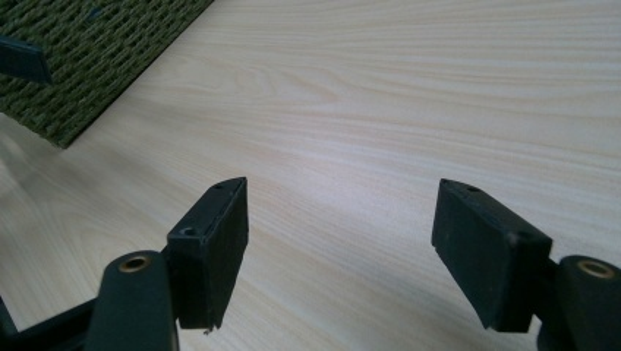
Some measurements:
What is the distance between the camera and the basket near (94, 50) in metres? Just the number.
0.333
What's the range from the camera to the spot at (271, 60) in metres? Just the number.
0.283
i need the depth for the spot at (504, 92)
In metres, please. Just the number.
0.174
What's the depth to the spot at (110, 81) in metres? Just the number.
0.351
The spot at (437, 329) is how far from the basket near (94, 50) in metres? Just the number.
0.397
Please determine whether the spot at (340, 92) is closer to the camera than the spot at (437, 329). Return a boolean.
False
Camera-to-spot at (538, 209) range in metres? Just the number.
0.136
